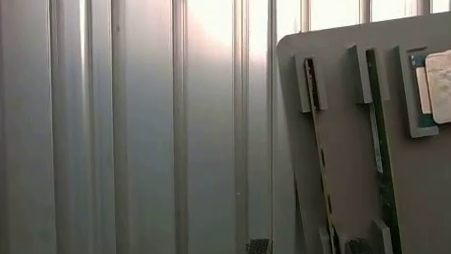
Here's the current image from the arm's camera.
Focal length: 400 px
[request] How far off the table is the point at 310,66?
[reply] 0.028m.
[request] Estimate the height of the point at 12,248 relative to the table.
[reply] 0.000m.
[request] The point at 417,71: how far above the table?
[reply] 0.019m.
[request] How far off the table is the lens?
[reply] 0.256m.
